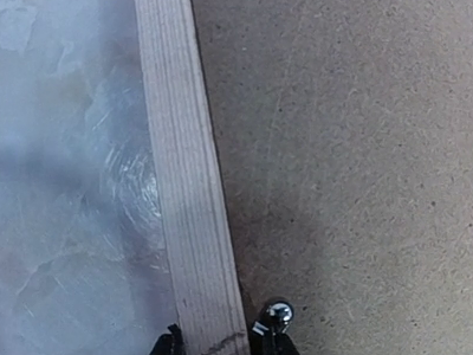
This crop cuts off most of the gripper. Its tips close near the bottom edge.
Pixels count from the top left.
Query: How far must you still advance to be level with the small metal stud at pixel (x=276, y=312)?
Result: In the gripper's forward direction, the gap from the tips to the small metal stud at pixel (x=276, y=312) measures 12 mm.
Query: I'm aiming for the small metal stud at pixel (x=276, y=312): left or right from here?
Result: The small metal stud at pixel (x=276, y=312) is positioned to the gripper's right.
